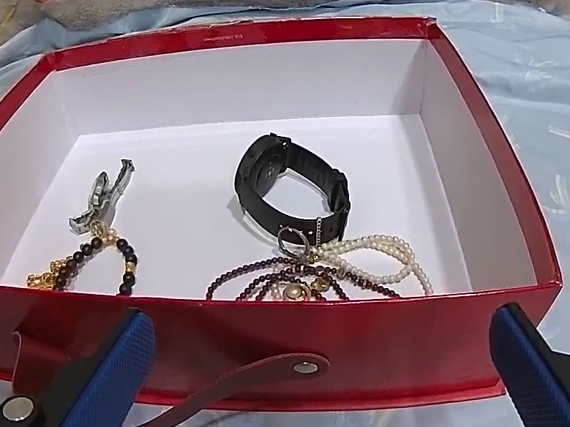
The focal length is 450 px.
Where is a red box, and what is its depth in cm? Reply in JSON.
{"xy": [380, 94], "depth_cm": 36.6}
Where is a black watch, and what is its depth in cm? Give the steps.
Position in the image: (266, 160)
Endpoints: (242, 158), (344, 230)
Size in the image = √((344 − 242)² + (230 − 158)²) = 125 px
Real size ≈ 7.7 cm
Depth = focal length × real size ÷ size in the image = 450 × 7.7 ÷ 125 = 27.7 cm
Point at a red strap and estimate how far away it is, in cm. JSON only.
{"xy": [278, 368], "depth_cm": 16.9}
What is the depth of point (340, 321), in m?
0.151
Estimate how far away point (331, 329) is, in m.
0.154
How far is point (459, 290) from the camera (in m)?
0.250
